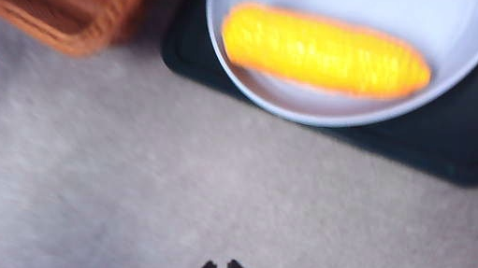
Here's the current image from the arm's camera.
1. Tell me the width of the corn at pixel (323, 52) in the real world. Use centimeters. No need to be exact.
4
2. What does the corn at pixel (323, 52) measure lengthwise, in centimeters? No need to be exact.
14
